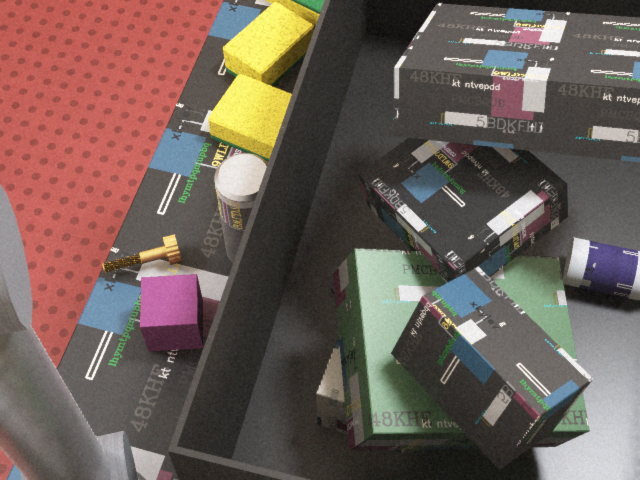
i need the depth for the box @ (464, 202)
Report lengths in cm.
Approximately 88.5 cm
Depth reading at the bolt @ (148, 256)? Report lengths in cm.
Approximately 105.7 cm
Please tell me the depth of the sponge @ (269, 45) as seen from the camera. Report lengths in cm.
Approximately 116.9 cm
